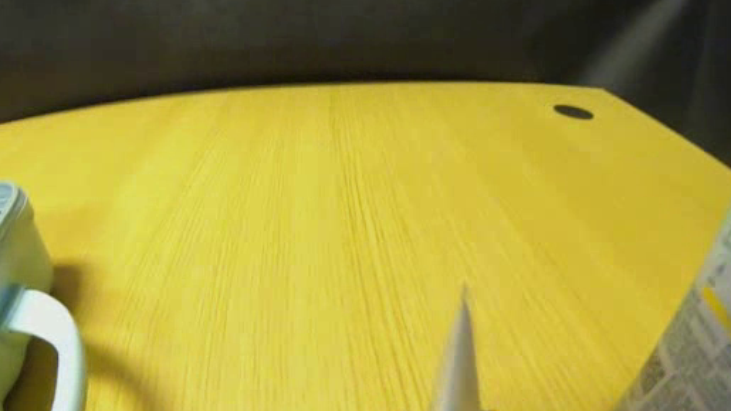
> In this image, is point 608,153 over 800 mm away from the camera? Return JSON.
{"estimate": false}
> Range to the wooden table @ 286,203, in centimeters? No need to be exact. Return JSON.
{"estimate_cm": 33}
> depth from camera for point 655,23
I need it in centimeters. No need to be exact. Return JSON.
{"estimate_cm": 59}
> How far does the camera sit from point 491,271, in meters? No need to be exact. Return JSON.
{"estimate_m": 0.26}
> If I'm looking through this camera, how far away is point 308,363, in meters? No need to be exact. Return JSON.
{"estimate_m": 0.20}
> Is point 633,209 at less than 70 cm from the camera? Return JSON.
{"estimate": true}
